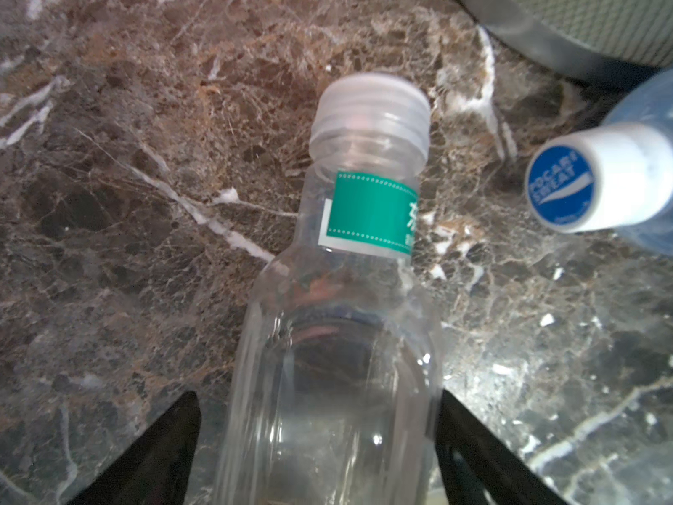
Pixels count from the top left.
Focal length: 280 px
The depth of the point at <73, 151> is 12 cm.
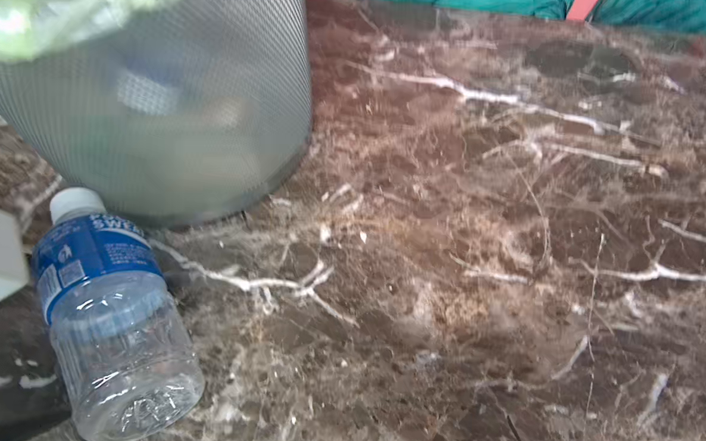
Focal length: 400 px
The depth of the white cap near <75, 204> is 28 cm.
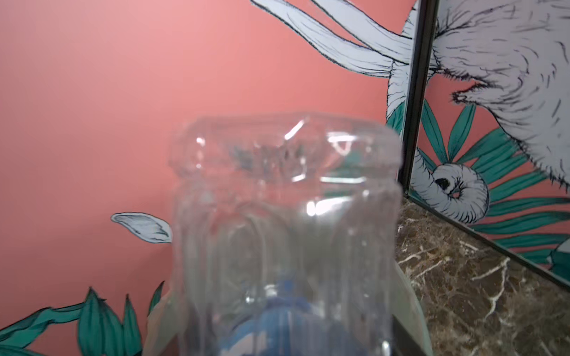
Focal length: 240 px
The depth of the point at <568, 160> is 45 cm.
